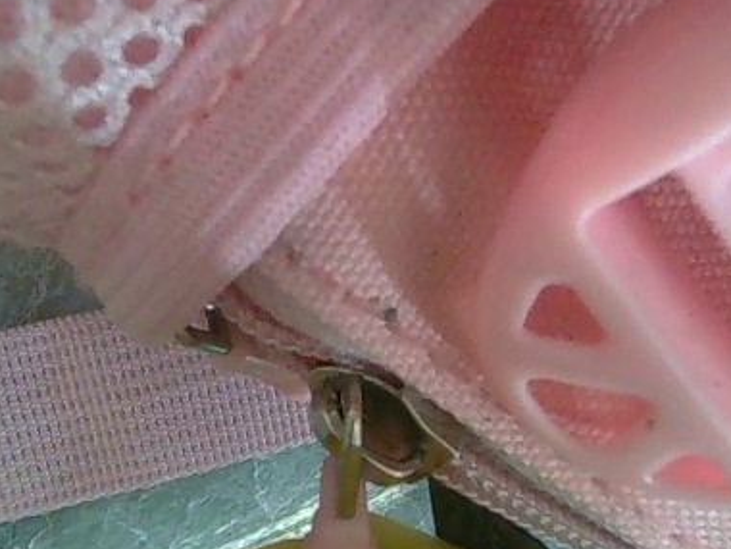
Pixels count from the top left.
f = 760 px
Seen from the camera, the spot at (504, 447) lies at a depth of 61 mm.
Seen from the camera, the spot at (62, 511) lies at a depth of 111 mm.
Seen from the camera, the spot at (366, 469) lies at a depth of 70 mm.
Seen from the camera, the spot at (454, 544) lies at a depth of 86 mm.
Seen from the camera, the spot at (31, 365) lies at a depth of 107 mm.
